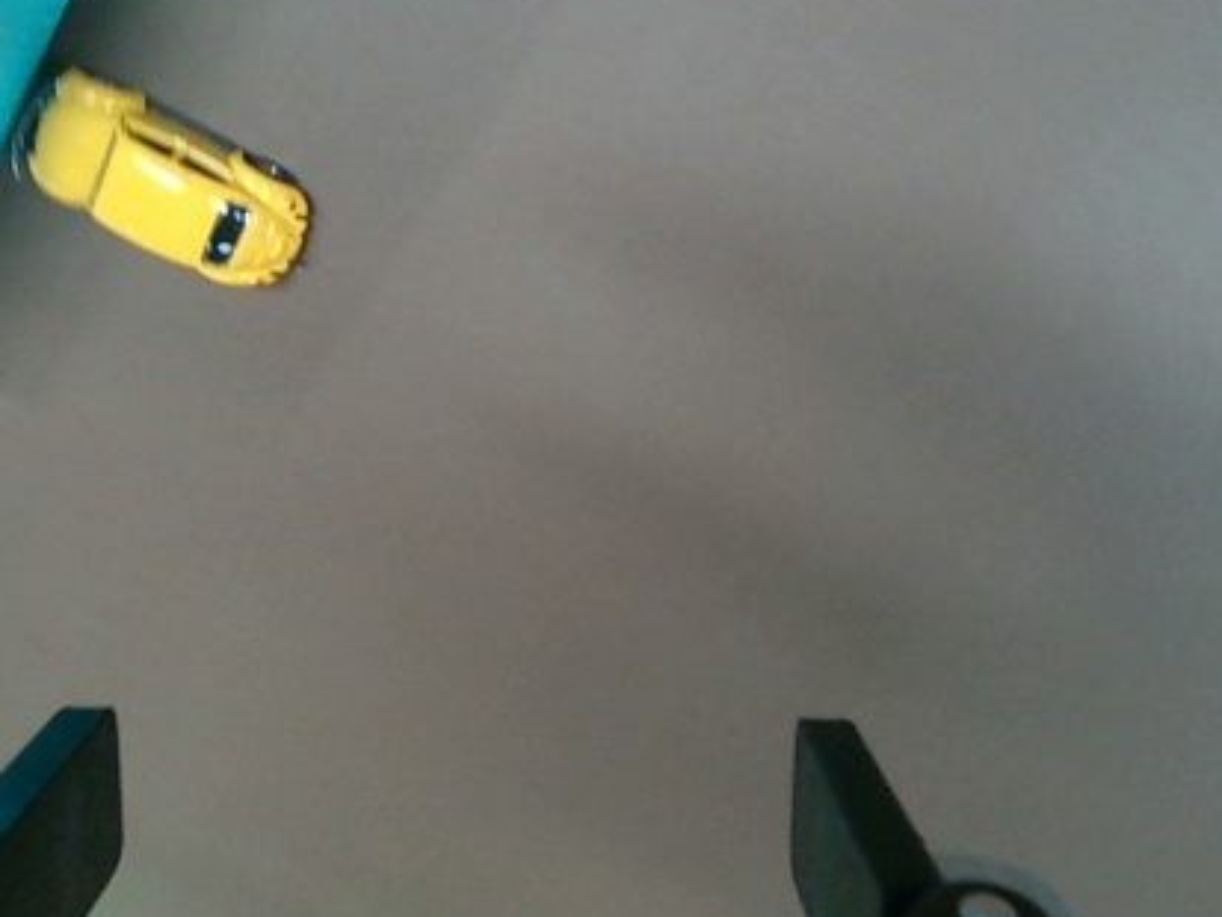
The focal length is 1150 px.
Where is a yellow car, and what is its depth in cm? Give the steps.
Pixel: (214, 208)
Edges: (31, 113), (299, 252)
Span in the image = √((299 − 31)² + (252 − 113)²) = 302 px
Real span ≈ 11.3 cm
Depth = focal length × real span ÷ span in the image = 1150 × 11.3 ÷ 302 = 43.0 cm
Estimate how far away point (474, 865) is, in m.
0.519
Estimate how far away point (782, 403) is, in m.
0.436
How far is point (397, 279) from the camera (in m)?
0.443
